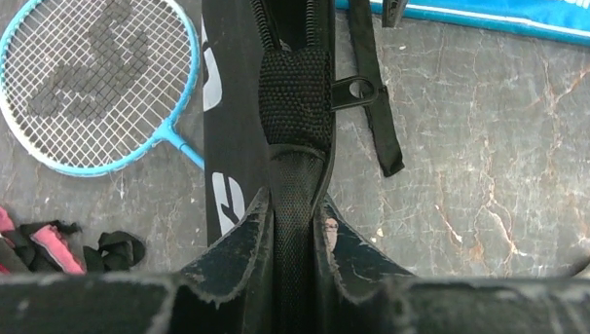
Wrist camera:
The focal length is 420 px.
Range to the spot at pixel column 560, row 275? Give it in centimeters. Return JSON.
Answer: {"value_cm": 30.9}
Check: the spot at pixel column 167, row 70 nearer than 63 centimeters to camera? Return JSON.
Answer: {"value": true}
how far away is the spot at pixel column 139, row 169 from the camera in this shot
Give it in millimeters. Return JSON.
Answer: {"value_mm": 386}
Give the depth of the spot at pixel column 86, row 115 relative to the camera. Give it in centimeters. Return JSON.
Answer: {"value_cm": 39.4}
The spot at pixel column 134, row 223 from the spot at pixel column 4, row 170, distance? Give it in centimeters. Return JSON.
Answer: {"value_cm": 15.4}
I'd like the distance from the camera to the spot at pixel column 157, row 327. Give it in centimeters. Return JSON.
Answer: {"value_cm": 3.3}
